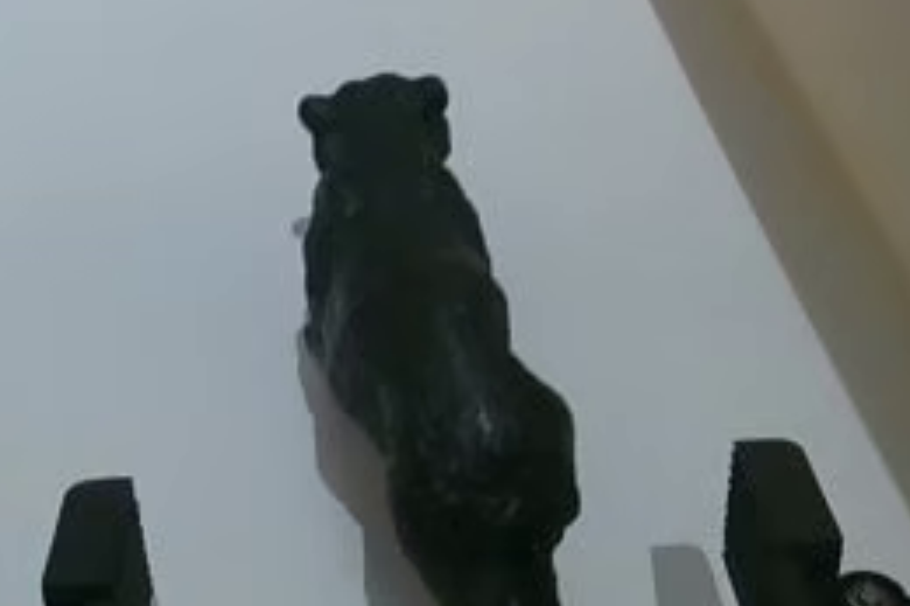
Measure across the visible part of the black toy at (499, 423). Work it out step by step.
Actual size ≈ 2.3 cm
Opposite edges: (386, 467), (562, 399)
Size in pixels = √((562 − 386)² + (467 − 399)²) = 189 px
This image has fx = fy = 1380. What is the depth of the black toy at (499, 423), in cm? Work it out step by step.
Distance from the camera = focal length × actual size ÷ size in pixels = 1380 × 2.3 ÷ 189 = 16.8 cm
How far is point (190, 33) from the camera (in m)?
0.25
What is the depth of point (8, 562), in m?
0.20
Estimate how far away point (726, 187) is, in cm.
23.2
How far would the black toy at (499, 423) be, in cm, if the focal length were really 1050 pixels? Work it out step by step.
Distance from the camera = focal length × actual size ÷ size in pixels = 1050 × 2.3 ÷ 189 = 12.8 cm
